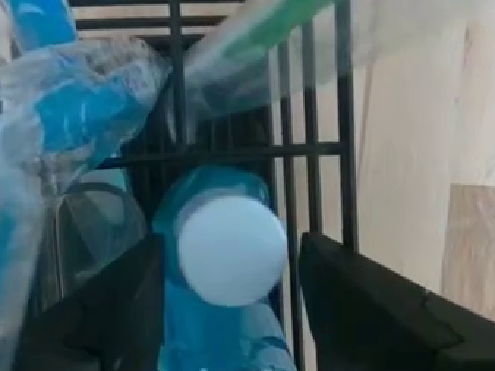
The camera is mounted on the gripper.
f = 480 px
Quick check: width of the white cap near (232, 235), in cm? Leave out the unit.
2.1

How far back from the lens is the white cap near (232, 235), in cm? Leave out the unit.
9.2

